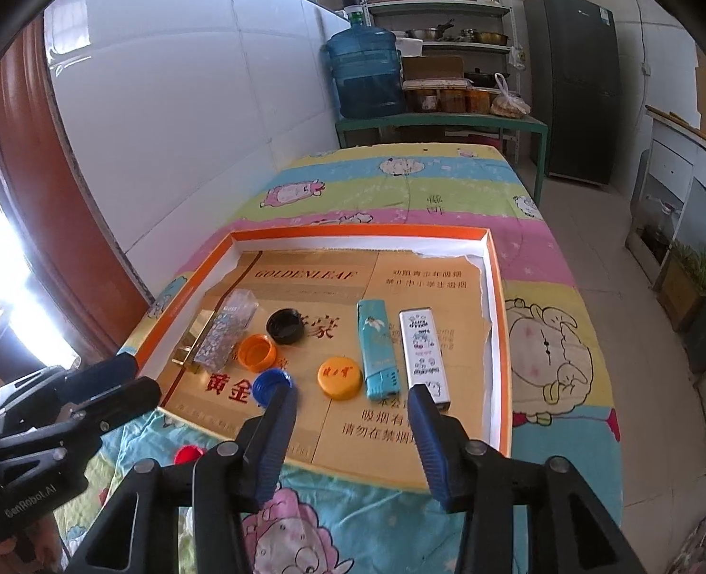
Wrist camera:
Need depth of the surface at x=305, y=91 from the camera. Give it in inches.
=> Depth: 29.8 inches.
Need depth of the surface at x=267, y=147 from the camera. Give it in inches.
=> Depth: 23.8 inches.
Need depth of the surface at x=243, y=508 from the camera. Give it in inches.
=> Depth: 2.2 inches.
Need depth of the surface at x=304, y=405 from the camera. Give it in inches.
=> Depth: 7.5 inches.
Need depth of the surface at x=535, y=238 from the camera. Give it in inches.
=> Depth: 11.6 inches.
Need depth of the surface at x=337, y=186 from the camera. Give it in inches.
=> Depth: 19.0 inches.
